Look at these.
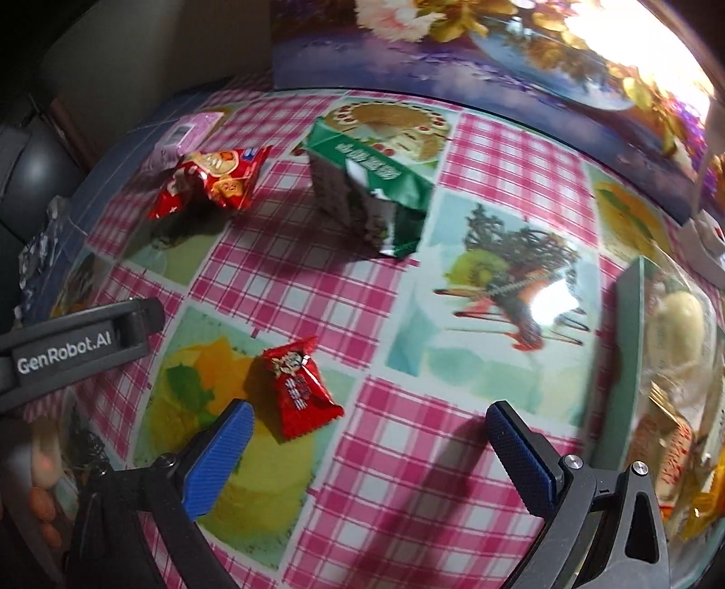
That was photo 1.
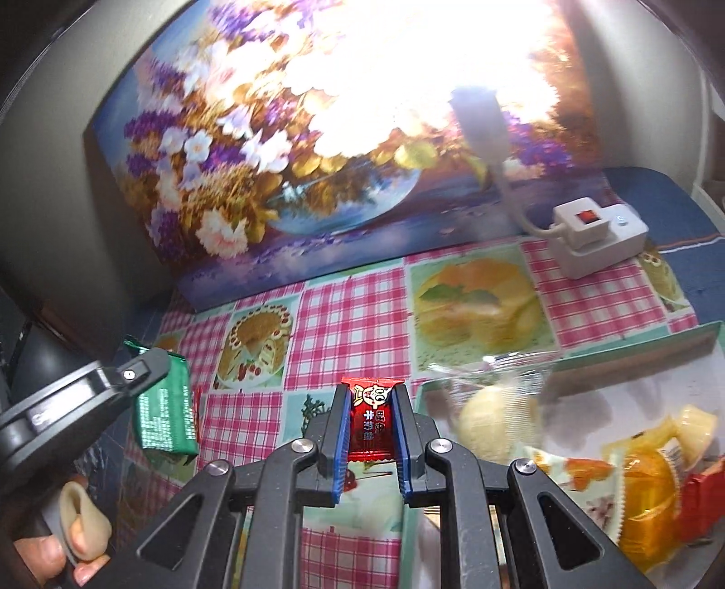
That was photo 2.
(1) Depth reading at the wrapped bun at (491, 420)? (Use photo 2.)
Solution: 0.129 metres
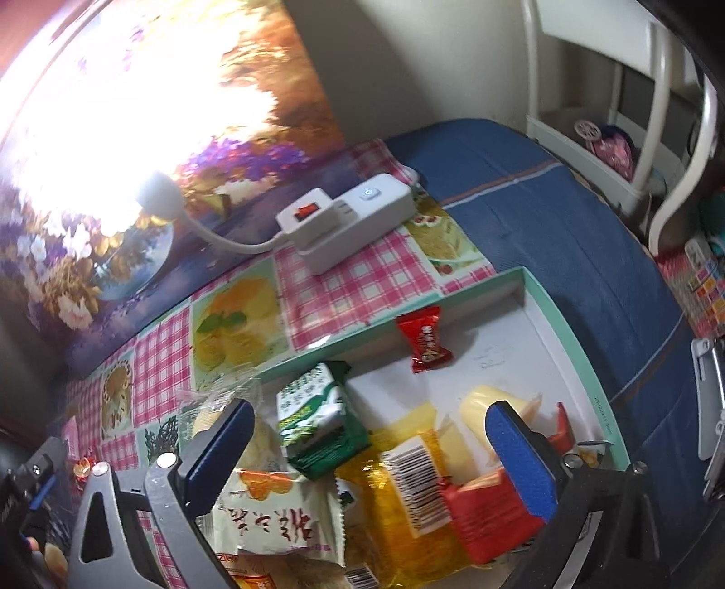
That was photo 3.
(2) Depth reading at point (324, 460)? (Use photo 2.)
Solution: 0.074 metres
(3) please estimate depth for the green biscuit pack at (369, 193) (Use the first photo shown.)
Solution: 0.113 metres
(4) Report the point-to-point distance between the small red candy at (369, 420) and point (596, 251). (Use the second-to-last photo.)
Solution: 0.230 metres
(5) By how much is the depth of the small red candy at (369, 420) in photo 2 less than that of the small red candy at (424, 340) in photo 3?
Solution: 0.060 metres
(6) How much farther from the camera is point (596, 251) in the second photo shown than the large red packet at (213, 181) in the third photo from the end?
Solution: 0.033 metres
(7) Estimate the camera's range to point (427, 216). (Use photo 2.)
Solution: 0.258 metres
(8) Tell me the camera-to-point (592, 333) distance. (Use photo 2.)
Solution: 0.169 metres
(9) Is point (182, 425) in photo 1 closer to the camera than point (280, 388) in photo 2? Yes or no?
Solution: yes
